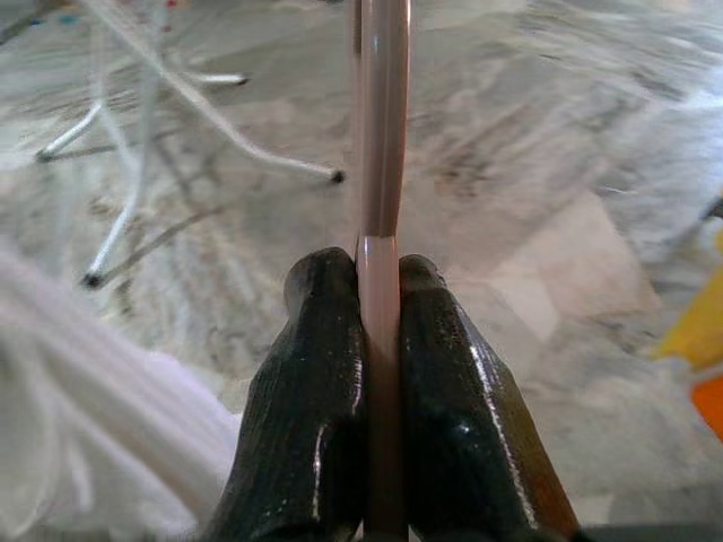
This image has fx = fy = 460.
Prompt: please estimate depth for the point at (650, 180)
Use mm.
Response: 1109

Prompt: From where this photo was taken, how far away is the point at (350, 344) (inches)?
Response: 2.6

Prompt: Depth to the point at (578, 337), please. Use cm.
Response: 86.3

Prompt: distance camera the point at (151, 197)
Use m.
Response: 1.101

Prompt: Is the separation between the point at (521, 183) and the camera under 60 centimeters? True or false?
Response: False.

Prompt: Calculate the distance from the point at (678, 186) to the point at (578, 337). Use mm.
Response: 526

